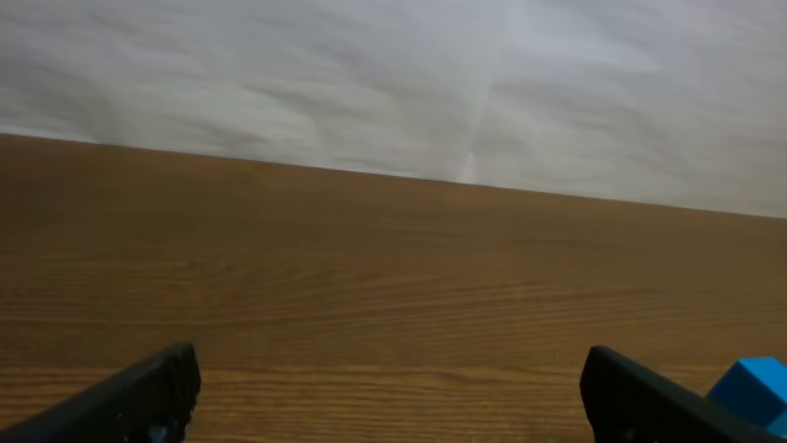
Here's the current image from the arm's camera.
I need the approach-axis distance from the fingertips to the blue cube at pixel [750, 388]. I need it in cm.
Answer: Looks like 8.5 cm.
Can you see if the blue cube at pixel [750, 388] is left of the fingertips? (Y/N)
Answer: N
